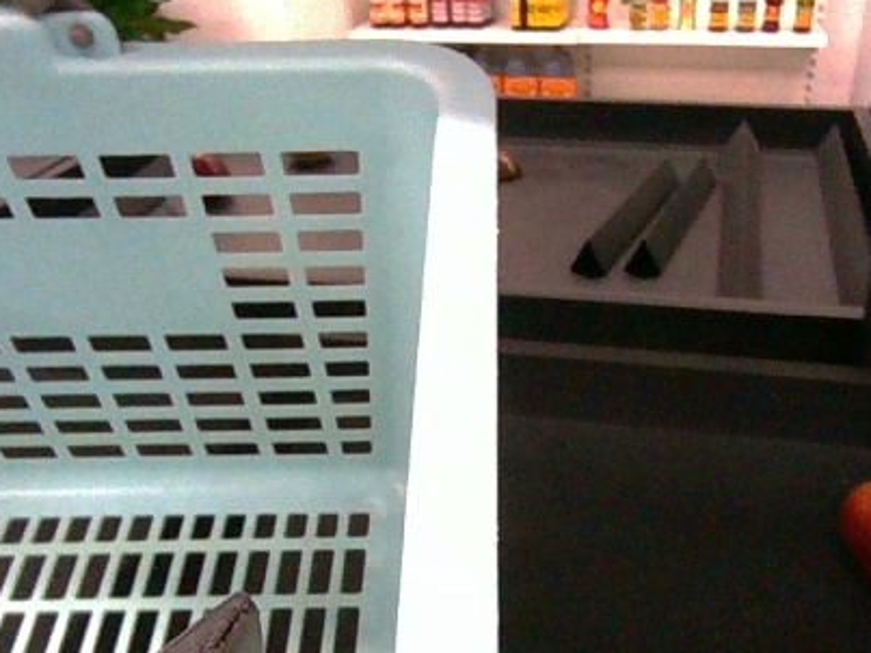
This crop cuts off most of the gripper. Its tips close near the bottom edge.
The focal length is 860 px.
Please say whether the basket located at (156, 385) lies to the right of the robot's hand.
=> No.
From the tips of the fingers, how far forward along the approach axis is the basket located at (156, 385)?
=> Something like 8.6 inches.
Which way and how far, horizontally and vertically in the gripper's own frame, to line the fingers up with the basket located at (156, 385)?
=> Go 6.2 inches left and 3.1 inches down.
